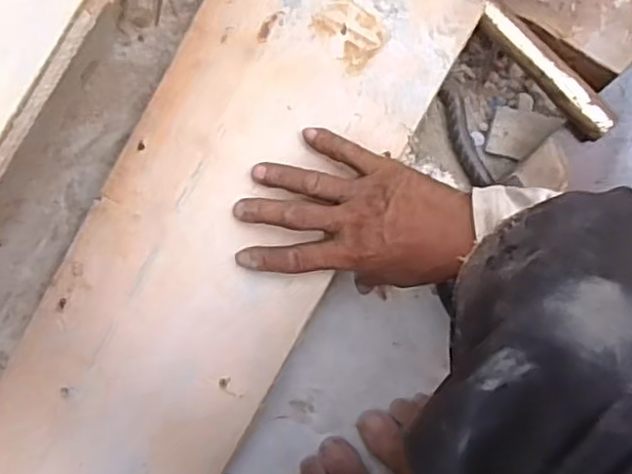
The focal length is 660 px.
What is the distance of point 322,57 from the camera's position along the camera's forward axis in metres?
0.53

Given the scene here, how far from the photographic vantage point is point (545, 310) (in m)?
0.23

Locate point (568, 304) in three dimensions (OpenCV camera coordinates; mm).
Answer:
(88, 24, 231)

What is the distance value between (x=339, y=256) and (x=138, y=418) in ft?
0.70

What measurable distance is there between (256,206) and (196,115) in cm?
9.8

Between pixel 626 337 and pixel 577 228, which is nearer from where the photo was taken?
pixel 626 337

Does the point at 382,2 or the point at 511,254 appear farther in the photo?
the point at 382,2

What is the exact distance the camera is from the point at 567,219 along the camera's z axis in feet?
0.85

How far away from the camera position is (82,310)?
0.53 meters

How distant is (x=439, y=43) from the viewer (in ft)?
1.69

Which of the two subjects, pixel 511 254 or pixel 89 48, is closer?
pixel 511 254

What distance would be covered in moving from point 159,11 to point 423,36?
23.8cm

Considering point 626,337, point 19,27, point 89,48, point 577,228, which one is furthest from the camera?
point 89,48

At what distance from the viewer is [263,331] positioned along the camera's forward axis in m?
0.52

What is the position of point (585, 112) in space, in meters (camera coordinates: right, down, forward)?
(0.215, -0.099, 0.536)

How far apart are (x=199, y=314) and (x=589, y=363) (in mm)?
347

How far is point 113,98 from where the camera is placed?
58.0cm

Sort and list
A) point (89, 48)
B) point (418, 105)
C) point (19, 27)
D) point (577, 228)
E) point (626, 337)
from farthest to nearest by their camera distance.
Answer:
1. point (89, 48)
2. point (418, 105)
3. point (19, 27)
4. point (577, 228)
5. point (626, 337)

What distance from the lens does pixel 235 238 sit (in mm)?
522

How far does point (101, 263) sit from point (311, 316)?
0.578 feet

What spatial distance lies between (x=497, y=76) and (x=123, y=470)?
1.546ft

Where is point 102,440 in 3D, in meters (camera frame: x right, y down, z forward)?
(-0.174, 0.166, 0.525)

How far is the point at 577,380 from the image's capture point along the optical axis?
232mm
